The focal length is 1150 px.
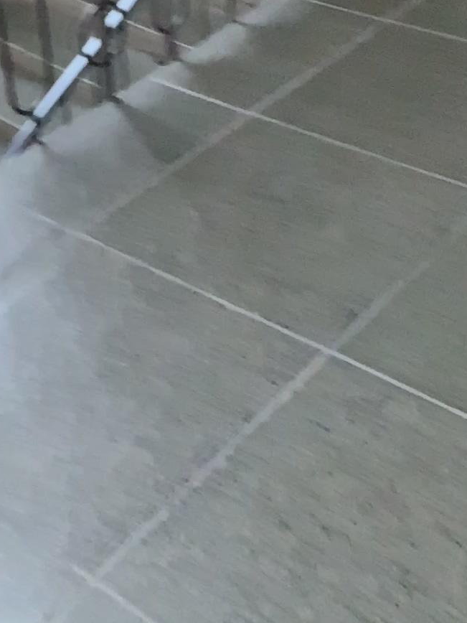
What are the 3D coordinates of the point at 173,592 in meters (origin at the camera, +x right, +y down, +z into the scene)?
(-0.10, 0.44, 1.85)

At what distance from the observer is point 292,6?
352cm

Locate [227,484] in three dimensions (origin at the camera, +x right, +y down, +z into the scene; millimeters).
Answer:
(-11, 296, 2018)

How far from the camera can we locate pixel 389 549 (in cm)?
191

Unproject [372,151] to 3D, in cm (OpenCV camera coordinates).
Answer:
(35, -40, 286)

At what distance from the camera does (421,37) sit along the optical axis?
3347mm

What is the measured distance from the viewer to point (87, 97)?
3.09m

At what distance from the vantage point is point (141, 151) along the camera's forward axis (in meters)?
2.89

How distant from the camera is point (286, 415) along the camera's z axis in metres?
2.15

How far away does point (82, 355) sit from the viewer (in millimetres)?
2287

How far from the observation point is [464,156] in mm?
2821

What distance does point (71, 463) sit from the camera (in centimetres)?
206
